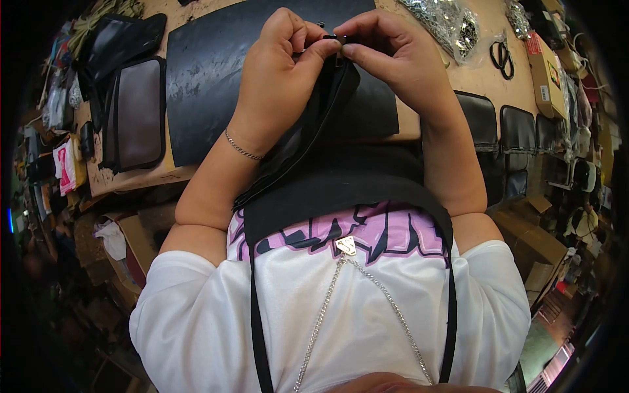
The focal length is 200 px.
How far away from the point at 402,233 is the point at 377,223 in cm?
2.6

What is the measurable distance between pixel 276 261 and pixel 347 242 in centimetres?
7.0

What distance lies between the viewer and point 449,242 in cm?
18.0

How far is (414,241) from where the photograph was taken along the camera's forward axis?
0.559ft

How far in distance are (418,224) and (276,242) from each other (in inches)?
5.33

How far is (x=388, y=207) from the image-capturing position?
191mm

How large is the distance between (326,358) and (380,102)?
33.8 centimetres

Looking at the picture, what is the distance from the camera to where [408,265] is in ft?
0.534

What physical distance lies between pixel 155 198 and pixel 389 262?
141.0 cm

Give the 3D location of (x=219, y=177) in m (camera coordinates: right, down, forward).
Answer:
(-0.107, -0.018, 0.197)

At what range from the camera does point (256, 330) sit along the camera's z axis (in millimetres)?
126

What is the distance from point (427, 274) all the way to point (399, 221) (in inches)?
2.37

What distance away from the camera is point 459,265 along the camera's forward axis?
0.168 meters

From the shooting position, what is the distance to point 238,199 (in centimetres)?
21.1

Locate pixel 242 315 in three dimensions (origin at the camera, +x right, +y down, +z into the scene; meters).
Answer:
(-0.062, 0.097, 0.132)

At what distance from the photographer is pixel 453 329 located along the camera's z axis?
0.386 feet

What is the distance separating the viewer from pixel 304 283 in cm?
15.1

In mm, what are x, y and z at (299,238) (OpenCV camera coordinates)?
(-18, 40, 176)
